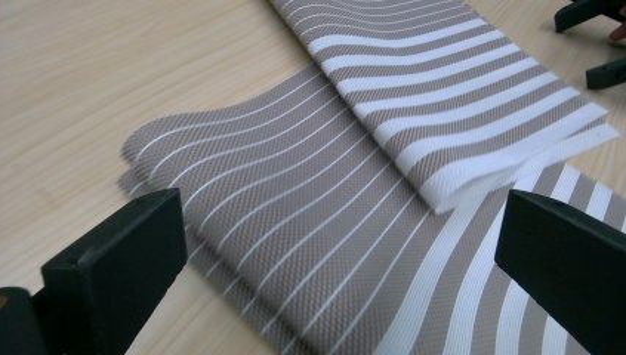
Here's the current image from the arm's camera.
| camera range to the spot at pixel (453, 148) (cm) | 22.2 |
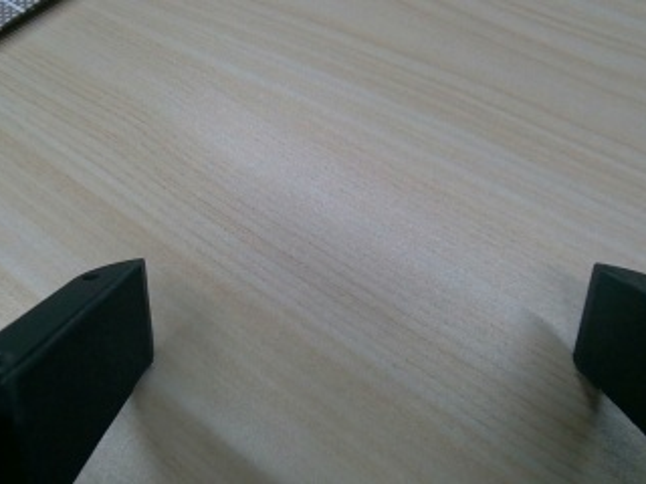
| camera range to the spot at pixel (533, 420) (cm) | 9.2 |
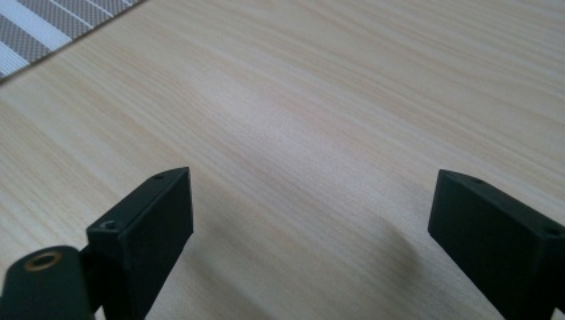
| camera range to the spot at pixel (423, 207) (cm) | 11.5 |
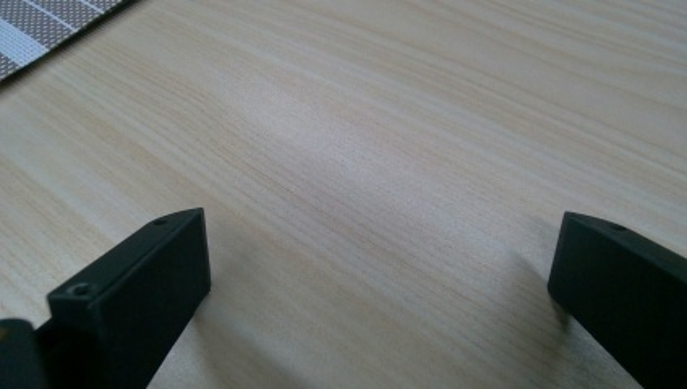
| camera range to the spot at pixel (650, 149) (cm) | 11.8 |
